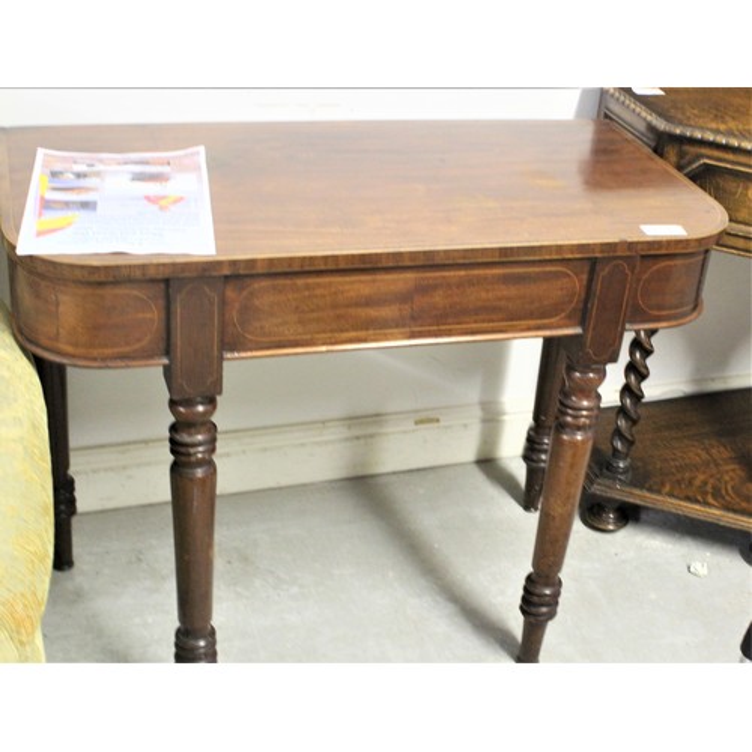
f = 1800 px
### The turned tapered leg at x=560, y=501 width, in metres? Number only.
0.053

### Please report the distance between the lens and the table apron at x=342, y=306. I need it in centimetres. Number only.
232.4

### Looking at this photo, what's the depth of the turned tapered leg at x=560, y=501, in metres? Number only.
2.638

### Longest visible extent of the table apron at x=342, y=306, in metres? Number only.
0.881

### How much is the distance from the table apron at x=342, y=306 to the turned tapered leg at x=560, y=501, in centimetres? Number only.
52.2

